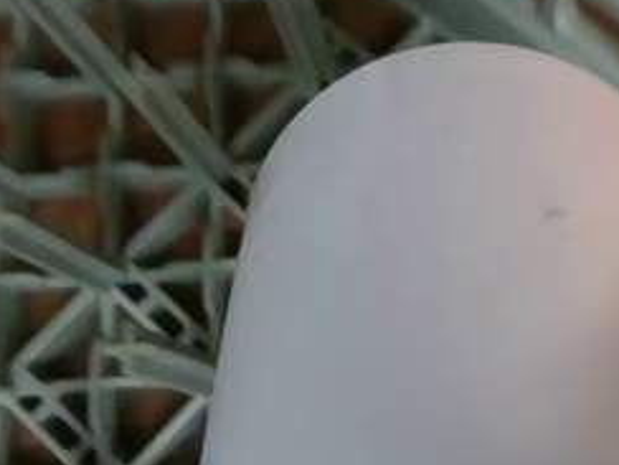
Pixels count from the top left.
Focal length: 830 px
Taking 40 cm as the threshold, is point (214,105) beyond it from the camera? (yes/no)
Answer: no
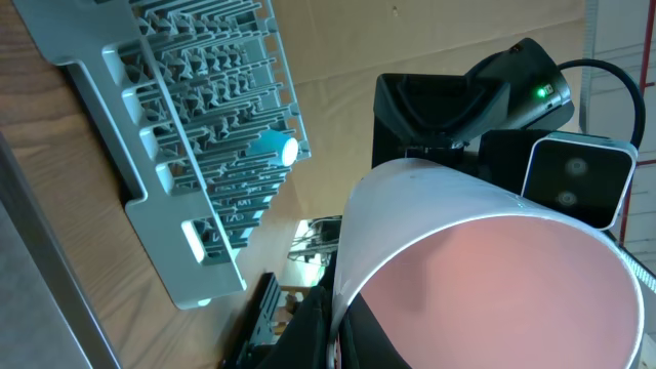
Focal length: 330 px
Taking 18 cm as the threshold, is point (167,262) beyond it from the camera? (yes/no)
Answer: yes
